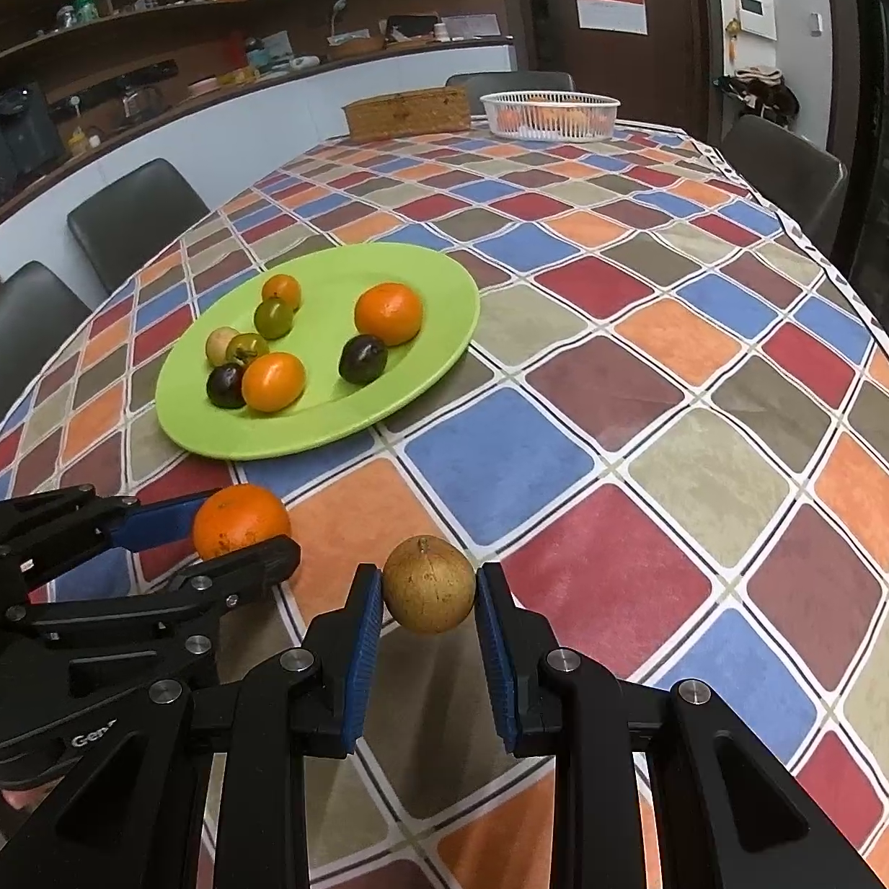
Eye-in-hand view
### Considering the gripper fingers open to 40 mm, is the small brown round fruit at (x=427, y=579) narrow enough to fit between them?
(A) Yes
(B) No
A

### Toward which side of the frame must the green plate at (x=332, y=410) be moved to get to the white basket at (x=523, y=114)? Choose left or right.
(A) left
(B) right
B

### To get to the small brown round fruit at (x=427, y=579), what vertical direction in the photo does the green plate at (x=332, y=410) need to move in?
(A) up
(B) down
B

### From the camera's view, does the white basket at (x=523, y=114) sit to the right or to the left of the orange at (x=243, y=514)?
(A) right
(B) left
A

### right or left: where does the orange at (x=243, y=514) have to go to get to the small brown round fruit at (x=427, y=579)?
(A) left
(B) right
B

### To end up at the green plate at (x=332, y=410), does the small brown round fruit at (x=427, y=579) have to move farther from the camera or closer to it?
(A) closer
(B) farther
B

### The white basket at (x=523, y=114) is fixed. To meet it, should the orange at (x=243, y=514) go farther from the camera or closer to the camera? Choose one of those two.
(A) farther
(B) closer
A

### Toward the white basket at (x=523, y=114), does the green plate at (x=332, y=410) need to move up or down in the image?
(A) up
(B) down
A

